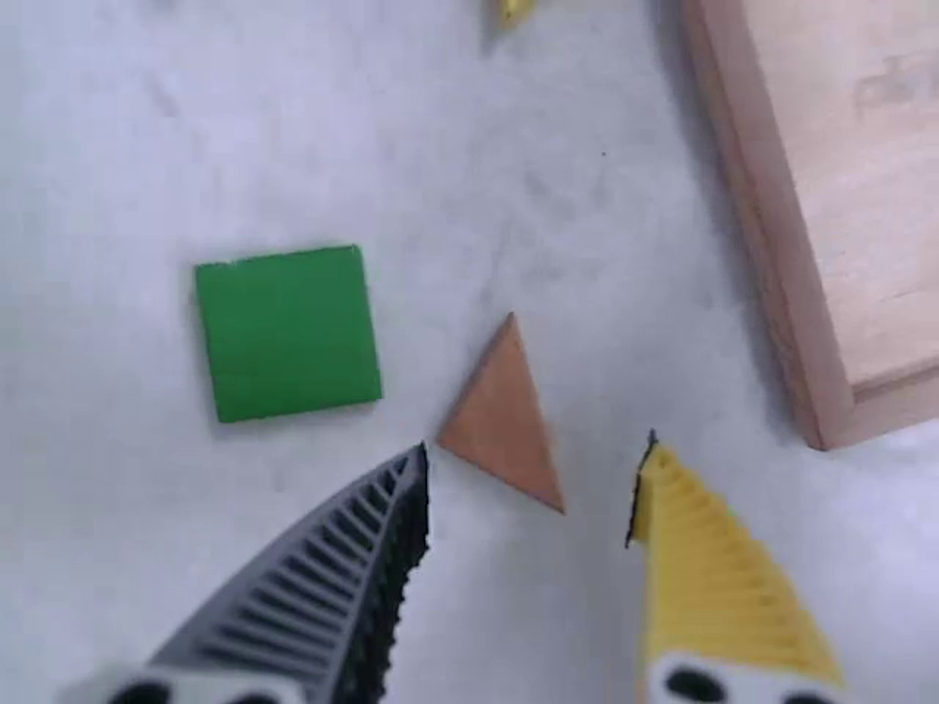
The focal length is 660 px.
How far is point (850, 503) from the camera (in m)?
0.157
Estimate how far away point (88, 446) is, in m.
0.146
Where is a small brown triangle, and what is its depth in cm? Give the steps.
Pixel: (503, 420)
Edge pixels: (435, 441), (540, 412)
Size in the image = √((540 - 435)² + (441 - 412)²) = 109 px
Physical size ≈ 2.4 cm
Distance = focal length · physical size / size in the image = 660 · 2.4 / 109 = 14.5 cm
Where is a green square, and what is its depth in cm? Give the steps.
Pixel: (288, 333)
Edge pixels: (205, 345), (372, 320)
Size in the image = √((372 - 205)² + (345 - 320)²) = 169 px
Physical size ≈ 3.5 cm
Distance = focal length · physical size / size in the image = 660 · 3.5 / 169 = 13.7 cm
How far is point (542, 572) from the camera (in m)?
0.154
